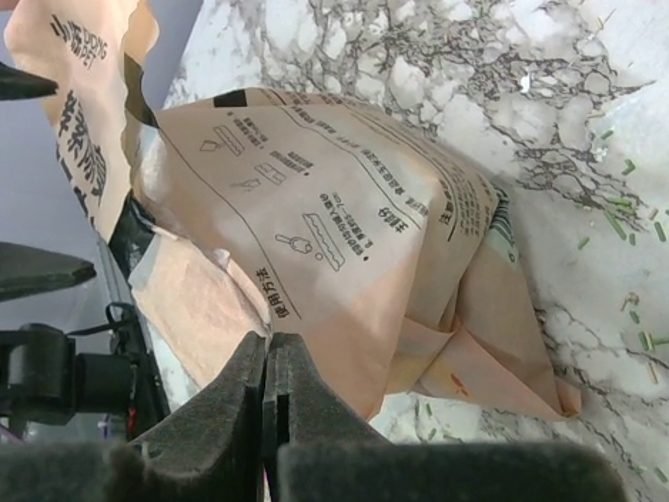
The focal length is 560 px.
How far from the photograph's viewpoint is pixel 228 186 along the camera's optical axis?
19.8cm

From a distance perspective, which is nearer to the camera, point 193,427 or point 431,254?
point 193,427

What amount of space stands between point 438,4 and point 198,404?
300 mm

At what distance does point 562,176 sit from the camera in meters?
0.250

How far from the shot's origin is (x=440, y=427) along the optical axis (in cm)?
27.6

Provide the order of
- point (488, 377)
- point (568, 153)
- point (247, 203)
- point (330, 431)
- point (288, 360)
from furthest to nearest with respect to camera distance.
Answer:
point (568, 153) > point (488, 377) > point (247, 203) > point (288, 360) > point (330, 431)

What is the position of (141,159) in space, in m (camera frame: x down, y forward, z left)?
(-0.031, 0.190, 0.066)

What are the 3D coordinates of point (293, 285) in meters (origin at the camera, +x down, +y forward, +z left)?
(0.011, 0.174, 0.013)

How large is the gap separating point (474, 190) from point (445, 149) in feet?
0.208

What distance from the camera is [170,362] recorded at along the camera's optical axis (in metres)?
0.538

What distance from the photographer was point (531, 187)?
0.261 metres

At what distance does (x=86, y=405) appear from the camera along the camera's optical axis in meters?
0.539

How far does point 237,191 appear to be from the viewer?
0.197 metres

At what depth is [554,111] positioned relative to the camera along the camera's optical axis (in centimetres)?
25.8

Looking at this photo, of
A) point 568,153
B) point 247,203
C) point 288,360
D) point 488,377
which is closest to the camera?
point 288,360

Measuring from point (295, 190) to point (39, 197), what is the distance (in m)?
0.650

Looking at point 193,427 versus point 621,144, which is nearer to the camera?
point 193,427

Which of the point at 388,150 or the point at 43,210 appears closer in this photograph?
the point at 388,150

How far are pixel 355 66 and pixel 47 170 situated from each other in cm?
51.0

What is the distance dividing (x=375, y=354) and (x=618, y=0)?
0.610 feet

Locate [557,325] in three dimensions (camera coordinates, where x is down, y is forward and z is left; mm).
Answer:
(31, 239, -92)

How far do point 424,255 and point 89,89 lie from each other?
141 millimetres

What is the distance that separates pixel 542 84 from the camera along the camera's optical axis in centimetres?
26.6
